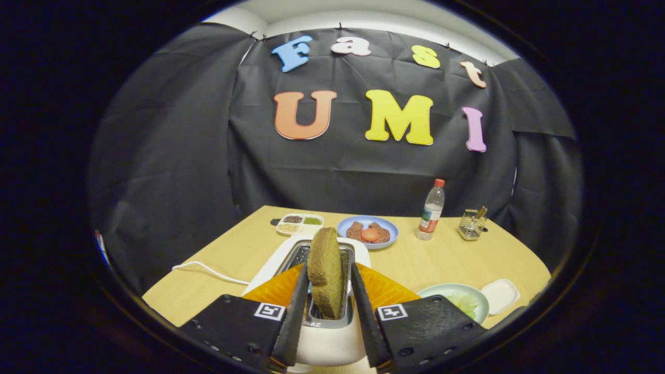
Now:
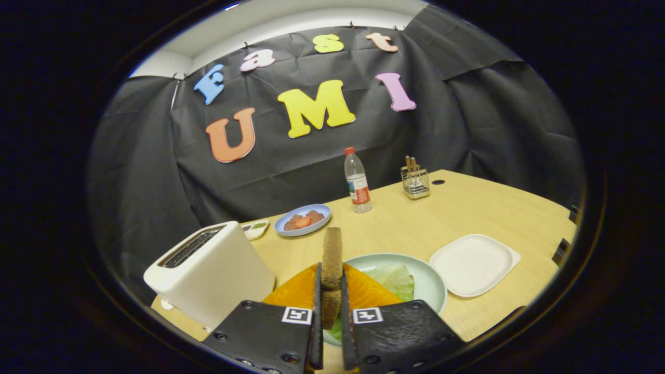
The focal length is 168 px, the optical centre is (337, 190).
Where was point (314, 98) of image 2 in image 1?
[401, 108]
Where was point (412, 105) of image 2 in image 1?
[484, 148]
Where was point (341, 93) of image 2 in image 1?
[428, 112]
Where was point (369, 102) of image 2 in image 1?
[449, 131]
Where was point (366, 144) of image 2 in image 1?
[434, 171]
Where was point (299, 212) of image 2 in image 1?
[359, 220]
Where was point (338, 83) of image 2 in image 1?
[429, 102]
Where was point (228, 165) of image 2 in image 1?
[289, 142]
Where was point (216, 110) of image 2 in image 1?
[293, 81]
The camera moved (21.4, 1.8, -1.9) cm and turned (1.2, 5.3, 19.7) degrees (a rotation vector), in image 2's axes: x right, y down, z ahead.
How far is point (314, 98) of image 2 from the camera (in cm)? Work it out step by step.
Match in image 1: (401, 108)
Lens distortion: too large to triangulate
Estimated depth ≈ 76.7 cm
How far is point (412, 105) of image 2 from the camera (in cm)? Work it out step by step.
Match in image 1: (484, 148)
Lens distortion: too large to triangulate
Estimated depth ≈ 78.5 cm
